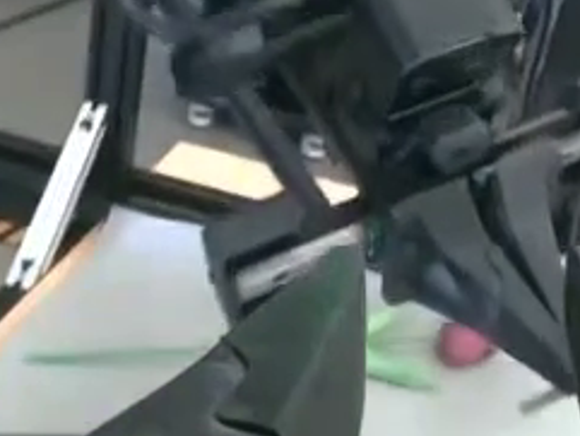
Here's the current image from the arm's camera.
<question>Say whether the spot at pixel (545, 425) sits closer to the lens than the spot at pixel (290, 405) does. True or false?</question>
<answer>false</answer>
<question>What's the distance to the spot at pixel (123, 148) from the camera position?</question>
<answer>Approximately 0.660 m.</answer>
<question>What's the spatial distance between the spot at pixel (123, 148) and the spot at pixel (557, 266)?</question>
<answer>Best guess: 0.464 m.</answer>
